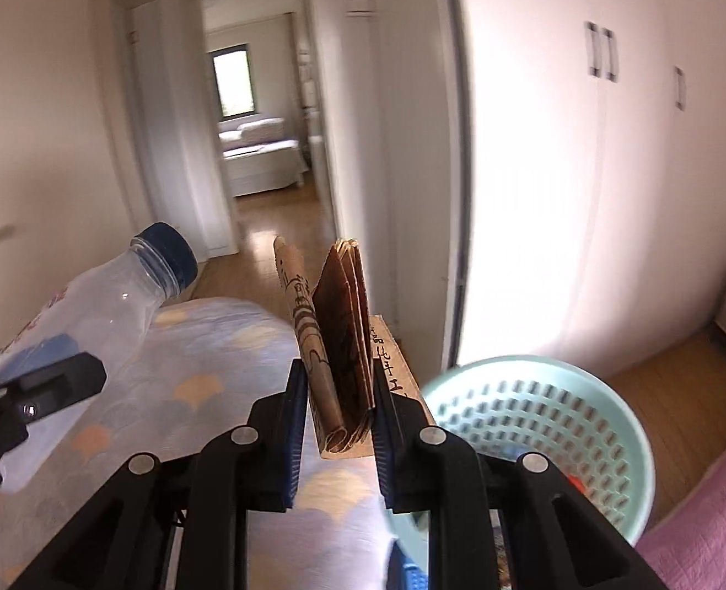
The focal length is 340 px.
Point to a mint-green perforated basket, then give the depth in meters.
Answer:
(610, 417), 0.275 meters

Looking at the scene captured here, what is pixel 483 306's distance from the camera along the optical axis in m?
0.699

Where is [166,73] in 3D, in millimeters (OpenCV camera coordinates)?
(-1270, -1472, 1608)

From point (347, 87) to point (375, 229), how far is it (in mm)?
506

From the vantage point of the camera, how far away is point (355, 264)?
12.1 cm

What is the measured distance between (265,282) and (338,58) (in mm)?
1437

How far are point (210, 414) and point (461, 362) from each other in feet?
2.046

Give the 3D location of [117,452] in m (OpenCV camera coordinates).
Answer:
(-0.237, 0.158, 0.243)

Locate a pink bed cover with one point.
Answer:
[715,538]

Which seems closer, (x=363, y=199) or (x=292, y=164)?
(x=363, y=199)

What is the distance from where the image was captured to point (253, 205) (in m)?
3.351

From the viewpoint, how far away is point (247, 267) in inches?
87.86

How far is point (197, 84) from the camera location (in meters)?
1.742

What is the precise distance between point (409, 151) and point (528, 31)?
0.470m

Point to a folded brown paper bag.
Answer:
(340, 340)

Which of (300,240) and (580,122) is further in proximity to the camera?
(300,240)

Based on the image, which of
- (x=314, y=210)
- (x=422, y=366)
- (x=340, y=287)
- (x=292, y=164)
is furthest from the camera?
(x=292, y=164)

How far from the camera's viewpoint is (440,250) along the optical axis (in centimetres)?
74.3

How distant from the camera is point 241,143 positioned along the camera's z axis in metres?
3.985

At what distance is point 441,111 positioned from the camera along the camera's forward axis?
1.839ft
